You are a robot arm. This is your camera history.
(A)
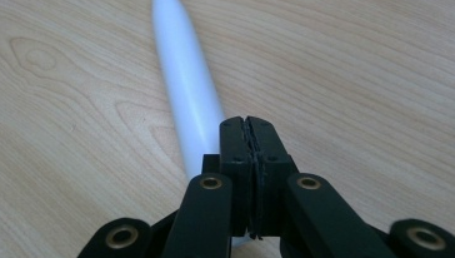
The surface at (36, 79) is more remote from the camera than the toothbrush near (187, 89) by 0.9 in.
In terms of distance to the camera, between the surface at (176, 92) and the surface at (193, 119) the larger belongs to the surface at (176, 92).
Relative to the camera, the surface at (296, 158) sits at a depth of 5.4 in.
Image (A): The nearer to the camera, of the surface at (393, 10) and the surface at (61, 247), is the surface at (61, 247).
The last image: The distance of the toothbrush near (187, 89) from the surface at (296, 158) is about 2.6 in.
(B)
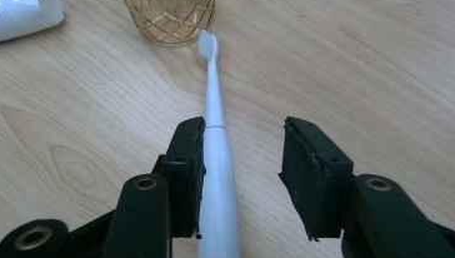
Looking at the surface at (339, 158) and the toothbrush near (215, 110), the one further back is the toothbrush near (215, 110).
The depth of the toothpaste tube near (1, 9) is 7.8 in.
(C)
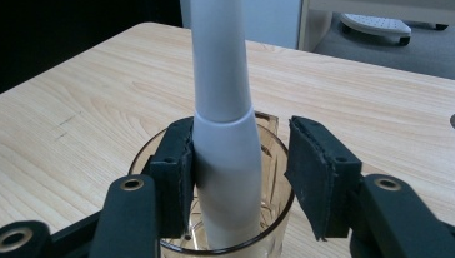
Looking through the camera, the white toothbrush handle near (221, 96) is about 2.9 in away.
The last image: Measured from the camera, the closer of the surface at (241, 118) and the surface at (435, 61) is the surface at (241, 118).
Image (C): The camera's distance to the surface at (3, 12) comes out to 37.0 in.
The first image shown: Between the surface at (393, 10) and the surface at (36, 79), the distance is 9.0 in.
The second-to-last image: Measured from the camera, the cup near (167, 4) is 7.3 in away.
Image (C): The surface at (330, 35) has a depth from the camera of 64.4 in.
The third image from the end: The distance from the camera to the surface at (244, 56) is 6.4 in.
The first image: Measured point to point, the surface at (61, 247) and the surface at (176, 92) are 3.5 in apart.
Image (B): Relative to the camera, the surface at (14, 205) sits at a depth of 7.1 in.
